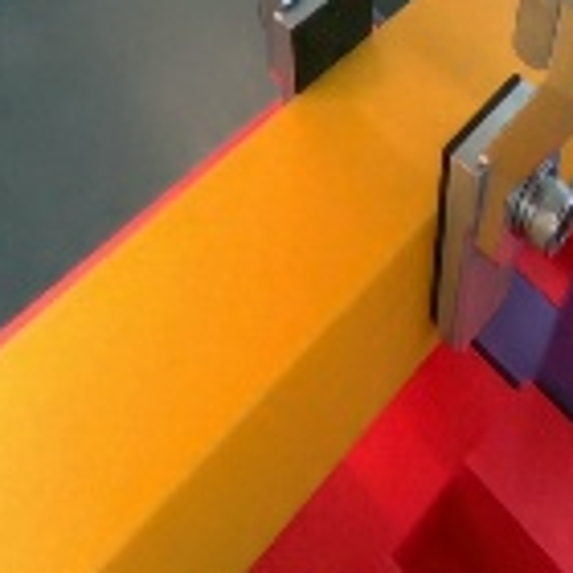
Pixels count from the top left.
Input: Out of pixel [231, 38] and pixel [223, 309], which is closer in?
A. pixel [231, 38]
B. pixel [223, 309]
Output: B. pixel [223, 309]
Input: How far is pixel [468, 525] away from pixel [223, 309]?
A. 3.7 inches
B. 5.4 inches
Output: B. 5.4 inches
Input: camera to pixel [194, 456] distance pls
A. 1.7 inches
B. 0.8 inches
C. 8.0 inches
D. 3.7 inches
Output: D. 3.7 inches
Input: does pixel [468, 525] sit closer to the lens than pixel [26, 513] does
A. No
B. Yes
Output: A. No
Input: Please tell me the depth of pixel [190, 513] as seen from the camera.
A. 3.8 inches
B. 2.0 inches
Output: A. 3.8 inches
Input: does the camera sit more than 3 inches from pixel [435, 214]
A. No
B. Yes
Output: B. Yes
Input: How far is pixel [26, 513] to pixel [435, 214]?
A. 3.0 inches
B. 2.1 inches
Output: A. 3.0 inches
